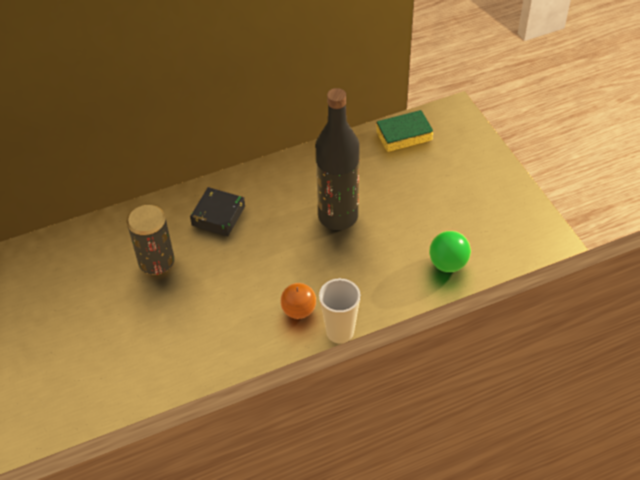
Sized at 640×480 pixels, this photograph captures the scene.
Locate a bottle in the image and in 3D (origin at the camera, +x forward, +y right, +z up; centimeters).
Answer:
(337,167), at (165.5, 3.0, 12.3)

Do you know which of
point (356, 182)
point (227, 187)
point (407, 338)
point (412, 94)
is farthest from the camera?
point (412, 94)

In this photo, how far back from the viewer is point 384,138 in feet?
6.23

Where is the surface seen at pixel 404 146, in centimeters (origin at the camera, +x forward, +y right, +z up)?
(190.9, 16.6, 18.4)

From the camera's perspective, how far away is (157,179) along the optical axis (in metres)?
2.21

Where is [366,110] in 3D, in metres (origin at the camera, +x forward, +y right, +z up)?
(2.325, 0.111, 0.310)

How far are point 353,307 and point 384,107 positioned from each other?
2.980 feet

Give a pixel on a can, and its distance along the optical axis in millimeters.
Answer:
[151, 239], 1650 millimeters

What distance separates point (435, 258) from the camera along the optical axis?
5.525 feet

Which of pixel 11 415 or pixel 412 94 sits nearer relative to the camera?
pixel 11 415

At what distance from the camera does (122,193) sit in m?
2.19

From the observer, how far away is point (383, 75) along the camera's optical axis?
89.01 inches

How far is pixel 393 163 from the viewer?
6.194 ft

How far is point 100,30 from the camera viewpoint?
185.3 centimetres

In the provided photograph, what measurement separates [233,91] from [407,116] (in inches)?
16.15

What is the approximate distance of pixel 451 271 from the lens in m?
1.69

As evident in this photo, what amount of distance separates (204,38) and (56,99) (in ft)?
1.05

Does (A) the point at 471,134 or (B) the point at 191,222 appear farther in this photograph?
(A) the point at 471,134

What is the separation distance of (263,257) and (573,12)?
1.95 meters
